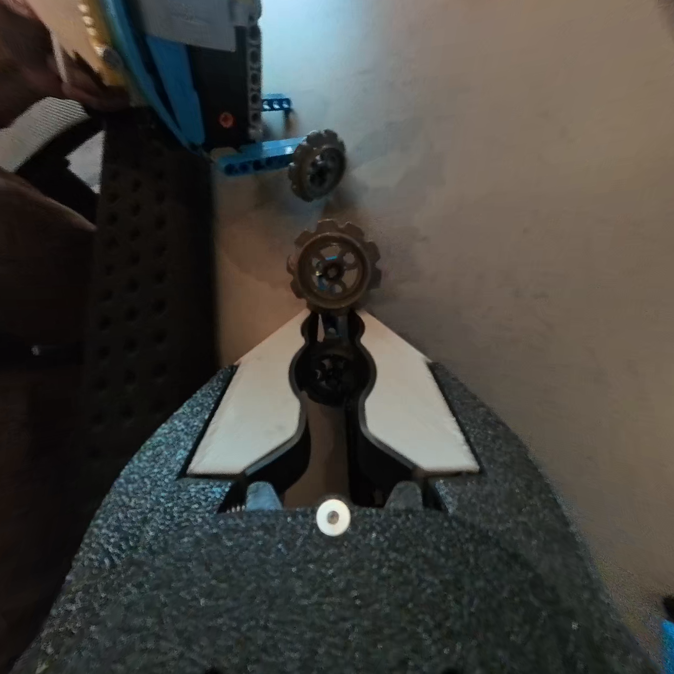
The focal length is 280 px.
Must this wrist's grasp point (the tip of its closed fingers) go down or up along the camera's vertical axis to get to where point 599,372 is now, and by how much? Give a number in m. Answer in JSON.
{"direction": "down", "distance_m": 0.031}

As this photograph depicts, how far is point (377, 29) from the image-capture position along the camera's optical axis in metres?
0.20

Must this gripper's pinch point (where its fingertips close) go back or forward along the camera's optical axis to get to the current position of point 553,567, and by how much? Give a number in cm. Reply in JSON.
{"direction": "back", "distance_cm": 10.4}

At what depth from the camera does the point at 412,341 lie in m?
0.15

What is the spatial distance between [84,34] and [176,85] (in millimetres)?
42

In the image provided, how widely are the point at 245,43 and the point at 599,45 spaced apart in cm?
18.7

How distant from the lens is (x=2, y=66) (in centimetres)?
21.1

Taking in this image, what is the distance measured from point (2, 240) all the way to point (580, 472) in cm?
37.2

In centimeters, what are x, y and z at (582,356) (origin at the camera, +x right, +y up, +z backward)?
(10.9, -0.9, -12.6)

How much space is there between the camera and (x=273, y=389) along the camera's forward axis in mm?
85

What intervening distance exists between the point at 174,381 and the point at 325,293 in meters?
0.11

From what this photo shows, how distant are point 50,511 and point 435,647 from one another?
0.25 m

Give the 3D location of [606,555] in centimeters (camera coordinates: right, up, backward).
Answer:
(10.4, -8.5, -11.0)

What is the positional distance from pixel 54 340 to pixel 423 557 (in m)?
0.28

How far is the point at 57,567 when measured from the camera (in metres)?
0.17

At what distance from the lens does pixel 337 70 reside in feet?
0.68

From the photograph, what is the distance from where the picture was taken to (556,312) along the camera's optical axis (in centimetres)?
13.3

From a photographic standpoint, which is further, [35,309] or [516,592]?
[35,309]

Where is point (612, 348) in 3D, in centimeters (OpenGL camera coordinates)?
(12.0, -0.5, -12.3)

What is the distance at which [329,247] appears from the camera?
0.405 ft

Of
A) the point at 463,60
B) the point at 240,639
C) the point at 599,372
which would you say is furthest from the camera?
the point at 463,60

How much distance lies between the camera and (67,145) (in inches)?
12.66

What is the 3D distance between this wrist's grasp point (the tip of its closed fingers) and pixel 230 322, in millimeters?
80

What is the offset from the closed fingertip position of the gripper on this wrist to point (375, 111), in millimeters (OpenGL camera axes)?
(27, 136, -38)

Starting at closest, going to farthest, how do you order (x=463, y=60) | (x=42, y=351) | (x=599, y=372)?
(x=599, y=372) → (x=463, y=60) → (x=42, y=351)

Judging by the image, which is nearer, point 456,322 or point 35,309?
point 456,322

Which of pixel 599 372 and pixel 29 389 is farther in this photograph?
pixel 29 389
